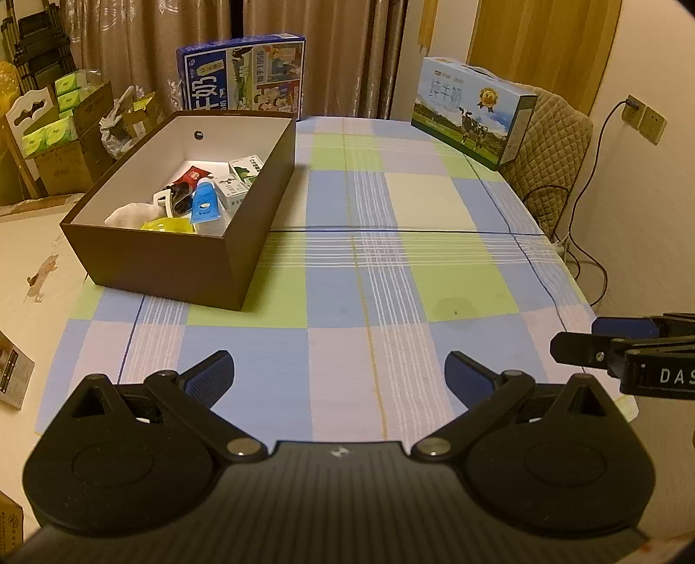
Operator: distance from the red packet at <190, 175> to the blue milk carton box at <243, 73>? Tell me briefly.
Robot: Just about 26.6 cm.
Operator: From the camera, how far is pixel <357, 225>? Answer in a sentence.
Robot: It's 49.4 cm away.
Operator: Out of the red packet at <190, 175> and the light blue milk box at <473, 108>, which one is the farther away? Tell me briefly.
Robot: The light blue milk box, I'd say.
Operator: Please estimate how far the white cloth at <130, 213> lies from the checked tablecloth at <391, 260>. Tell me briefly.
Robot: Straight line: 36.7 cm.
